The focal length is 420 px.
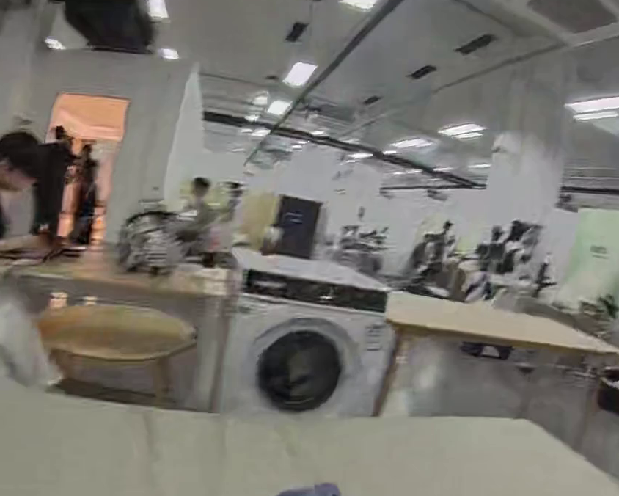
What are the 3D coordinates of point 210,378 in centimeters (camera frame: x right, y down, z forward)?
(-39.9, 51.3, 158.4)

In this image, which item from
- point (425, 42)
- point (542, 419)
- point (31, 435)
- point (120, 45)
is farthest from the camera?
point (425, 42)

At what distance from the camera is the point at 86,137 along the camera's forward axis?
5775 mm

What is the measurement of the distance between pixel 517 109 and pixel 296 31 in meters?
4.480

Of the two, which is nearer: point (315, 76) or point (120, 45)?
point (120, 45)

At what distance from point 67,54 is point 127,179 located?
2290 mm

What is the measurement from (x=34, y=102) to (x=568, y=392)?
8.003 meters

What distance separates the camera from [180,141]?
649.3 centimetres

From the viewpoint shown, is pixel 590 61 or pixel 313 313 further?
pixel 590 61

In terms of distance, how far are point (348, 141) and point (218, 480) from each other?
27.382ft

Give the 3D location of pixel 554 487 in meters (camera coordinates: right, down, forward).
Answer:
(0.595, 0.551, 0.773)

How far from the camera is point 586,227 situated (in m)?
4.931

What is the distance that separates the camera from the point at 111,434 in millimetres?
720

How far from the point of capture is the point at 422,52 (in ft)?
27.713

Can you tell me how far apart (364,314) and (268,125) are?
7.211 metres

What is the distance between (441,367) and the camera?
158.40 inches

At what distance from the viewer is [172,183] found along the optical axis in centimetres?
668.7

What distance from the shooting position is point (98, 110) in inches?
225.46

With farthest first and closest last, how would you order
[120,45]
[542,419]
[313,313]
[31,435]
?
[120,45] → [542,419] → [313,313] → [31,435]

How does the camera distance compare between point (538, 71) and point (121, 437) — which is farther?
point (538, 71)

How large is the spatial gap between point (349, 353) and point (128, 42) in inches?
228.44

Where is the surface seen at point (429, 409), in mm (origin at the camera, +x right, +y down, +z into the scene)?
(914, 1196, 2903)

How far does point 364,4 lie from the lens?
13.387ft
